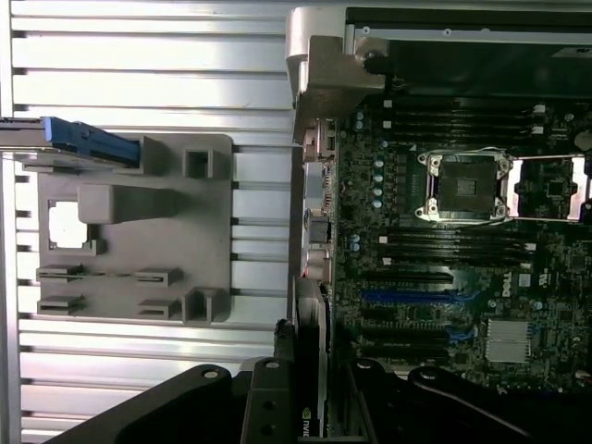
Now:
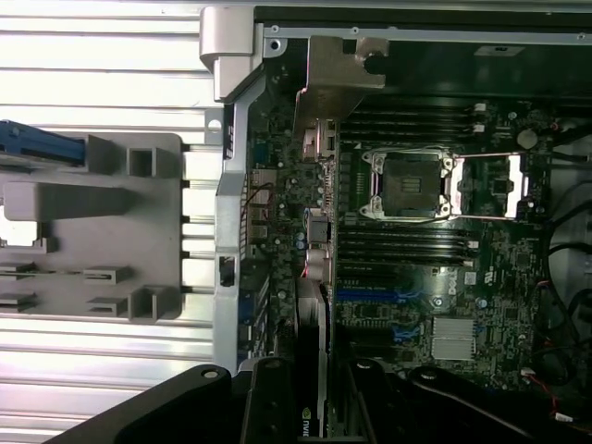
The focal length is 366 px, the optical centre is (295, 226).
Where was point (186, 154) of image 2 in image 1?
[236, 156]
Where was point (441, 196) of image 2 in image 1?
[497, 198]
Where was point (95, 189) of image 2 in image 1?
[153, 190]
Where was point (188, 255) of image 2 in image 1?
[237, 257]
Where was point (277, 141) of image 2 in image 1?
hidden
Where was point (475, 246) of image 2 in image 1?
[533, 248]
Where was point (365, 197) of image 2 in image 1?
[420, 199]
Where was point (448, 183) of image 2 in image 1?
[504, 185]
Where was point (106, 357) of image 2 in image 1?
[154, 360]
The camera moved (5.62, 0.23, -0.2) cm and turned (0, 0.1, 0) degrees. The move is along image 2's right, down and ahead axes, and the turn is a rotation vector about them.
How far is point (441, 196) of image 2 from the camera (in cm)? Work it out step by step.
Same point in image 1: (497, 198)
Lens distortion: small
Without the rotation = (497, 198) rotated by (0, -0.1, 0) degrees = (496, 198)
Shift in x = 496 - 441 = 55 px
Pixels from centre = 496 - 295 = 201 px
Depth = (focal length · move right - pixels from centre · move ahead) / shift = (366 · 5.62 - 201 · (-0.2)) / 55 = (2056.92 - (-40.2)) / 55 = 2097.12 / 55 = 38.1 cm
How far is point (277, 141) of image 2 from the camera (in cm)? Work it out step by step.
Same point in image 1: hidden, so can't triangulate
Depth by eye ≈ 37.9 cm
